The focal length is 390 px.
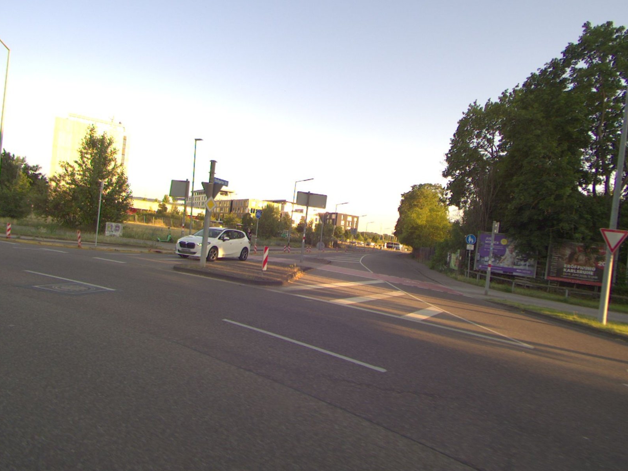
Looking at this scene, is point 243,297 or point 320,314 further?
point 243,297

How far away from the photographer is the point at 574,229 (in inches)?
968

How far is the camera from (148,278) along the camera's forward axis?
1040 centimetres

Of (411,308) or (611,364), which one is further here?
(411,308)

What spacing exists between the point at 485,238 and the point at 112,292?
25.2 m

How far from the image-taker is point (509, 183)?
82.8 ft

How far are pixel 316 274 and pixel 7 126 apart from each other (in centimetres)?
1846

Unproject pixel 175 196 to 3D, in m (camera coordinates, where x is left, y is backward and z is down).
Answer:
(9.39, -26.17, -2.50)

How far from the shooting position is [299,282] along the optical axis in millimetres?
13848

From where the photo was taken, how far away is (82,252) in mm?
15367

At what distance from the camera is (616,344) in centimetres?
979

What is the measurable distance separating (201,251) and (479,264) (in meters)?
19.4

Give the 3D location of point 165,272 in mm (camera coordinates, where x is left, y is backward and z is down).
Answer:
(4644, -12058, 1132)

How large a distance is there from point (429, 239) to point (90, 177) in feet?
163

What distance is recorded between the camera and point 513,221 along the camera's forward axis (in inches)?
1024

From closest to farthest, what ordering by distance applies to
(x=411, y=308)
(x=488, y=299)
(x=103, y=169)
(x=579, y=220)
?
1. (x=411, y=308)
2. (x=488, y=299)
3. (x=579, y=220)
4. (x=103, y=169)

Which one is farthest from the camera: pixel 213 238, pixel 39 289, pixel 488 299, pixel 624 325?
pixel 213 238

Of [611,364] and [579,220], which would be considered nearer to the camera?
[611,364]

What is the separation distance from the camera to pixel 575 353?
25.6 feet

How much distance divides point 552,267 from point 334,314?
22.8 m

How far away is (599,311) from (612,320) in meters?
3.46

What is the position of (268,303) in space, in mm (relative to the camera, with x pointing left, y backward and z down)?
(1039, -8836, 1500)

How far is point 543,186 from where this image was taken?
21.6 m
